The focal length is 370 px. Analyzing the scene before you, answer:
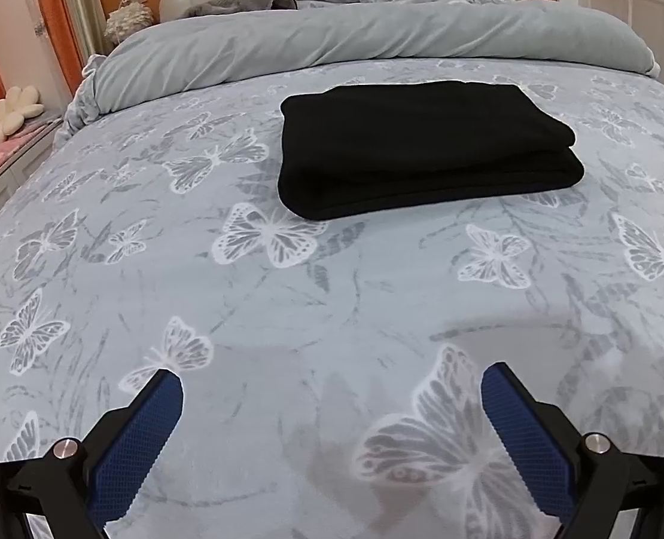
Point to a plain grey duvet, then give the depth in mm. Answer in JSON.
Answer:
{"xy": [362, 40], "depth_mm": 774}

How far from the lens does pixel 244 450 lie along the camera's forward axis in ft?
0.632

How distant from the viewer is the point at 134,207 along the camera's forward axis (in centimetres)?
42.5

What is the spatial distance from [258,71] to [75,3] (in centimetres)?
154.1

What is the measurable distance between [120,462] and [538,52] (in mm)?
1050

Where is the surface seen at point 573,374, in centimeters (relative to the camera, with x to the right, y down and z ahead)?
(15.1, 6.7, 18.9)

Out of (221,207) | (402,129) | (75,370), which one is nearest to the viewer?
(75,370)

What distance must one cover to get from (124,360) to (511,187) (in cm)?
37.4

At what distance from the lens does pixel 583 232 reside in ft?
0.903

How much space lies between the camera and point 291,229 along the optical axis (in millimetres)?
338

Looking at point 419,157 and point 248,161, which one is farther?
point 248,161

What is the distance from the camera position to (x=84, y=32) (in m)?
1.359

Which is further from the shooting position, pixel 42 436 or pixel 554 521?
pixel 42 436

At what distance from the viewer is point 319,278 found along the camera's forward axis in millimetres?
286

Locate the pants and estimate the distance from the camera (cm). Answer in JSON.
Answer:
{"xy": [422, 148], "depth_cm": 31.5}

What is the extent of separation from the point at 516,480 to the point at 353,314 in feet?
0.506

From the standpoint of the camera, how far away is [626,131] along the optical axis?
1.358 feet

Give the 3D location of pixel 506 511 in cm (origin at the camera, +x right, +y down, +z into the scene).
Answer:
(9.0, 12.5, 14.4)

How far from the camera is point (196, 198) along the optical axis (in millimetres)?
410
